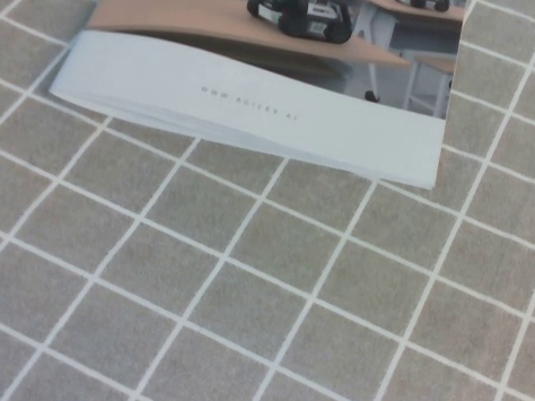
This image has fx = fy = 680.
Please estimate the real-world length of the white cover, taking its longest visible dimension. Use a full sentence. End to end, the white cover spans about 20.8cm.
The book at x=325, y=69 from the white cover at x=145, y=80, distance? Use a full sentence. Measured point to point, the book at x=325, y=69 and the white cover at x=145, y=80 are 10.0cm apart.
